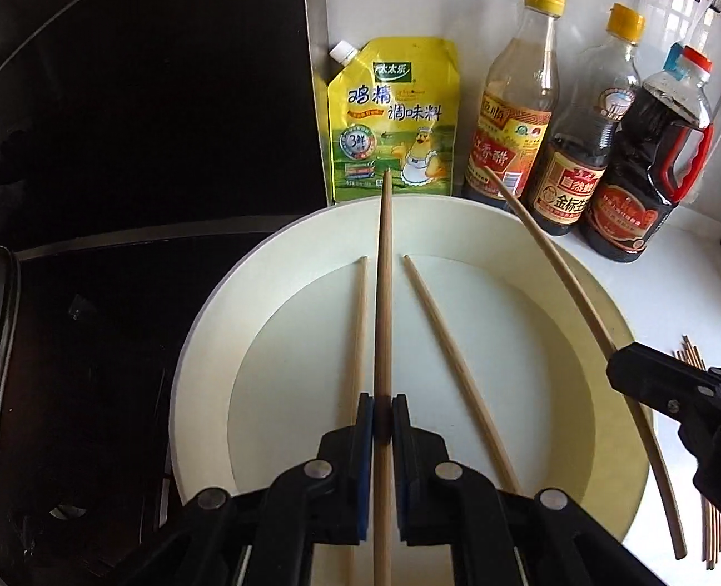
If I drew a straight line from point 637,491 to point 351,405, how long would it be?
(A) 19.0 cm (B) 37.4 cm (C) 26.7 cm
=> (A) 19.0 cm
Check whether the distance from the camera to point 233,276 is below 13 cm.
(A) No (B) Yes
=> (A) No
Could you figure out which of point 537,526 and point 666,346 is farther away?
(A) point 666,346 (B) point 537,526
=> (A) point 666,346
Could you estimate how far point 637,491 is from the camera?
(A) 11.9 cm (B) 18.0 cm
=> (A) 11.9 cm
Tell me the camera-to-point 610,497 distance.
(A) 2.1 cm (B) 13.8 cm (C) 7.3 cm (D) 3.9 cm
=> (B) 13.8 cm
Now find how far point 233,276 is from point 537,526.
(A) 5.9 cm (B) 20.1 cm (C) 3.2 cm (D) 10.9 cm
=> (B) 20.1 cm
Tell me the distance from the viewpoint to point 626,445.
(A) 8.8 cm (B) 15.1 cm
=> (B) 15.1 cm
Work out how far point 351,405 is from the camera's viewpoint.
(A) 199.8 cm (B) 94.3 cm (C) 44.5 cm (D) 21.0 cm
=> (D) 21.0 cm
